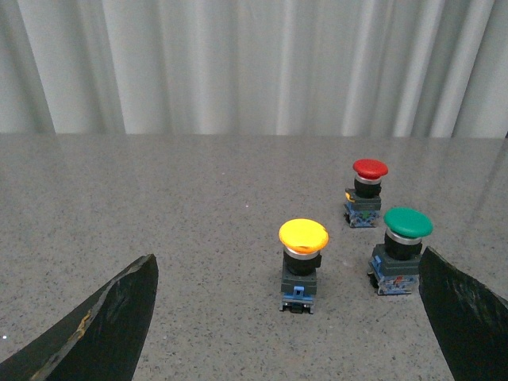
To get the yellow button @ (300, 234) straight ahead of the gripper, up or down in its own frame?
down
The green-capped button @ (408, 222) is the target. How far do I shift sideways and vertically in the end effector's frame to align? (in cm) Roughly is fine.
12cm to the right and 8cm down
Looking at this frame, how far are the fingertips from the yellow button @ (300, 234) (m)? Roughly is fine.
0.15m
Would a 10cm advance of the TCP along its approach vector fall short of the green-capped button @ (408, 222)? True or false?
true
